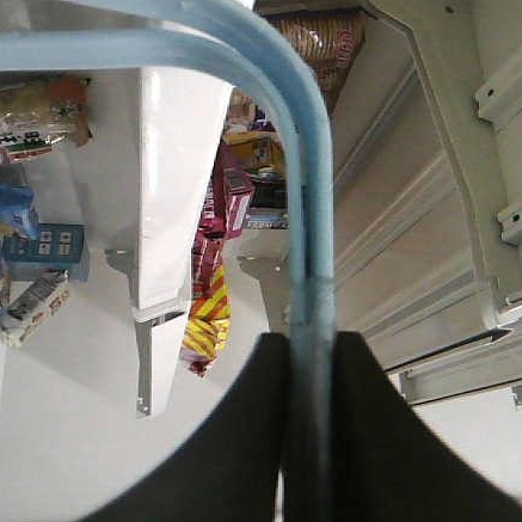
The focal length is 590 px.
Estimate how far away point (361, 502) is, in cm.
8.0
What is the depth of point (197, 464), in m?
0.07
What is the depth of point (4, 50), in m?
0.12
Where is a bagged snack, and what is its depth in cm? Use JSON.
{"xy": [42, 300], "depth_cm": 111.4}
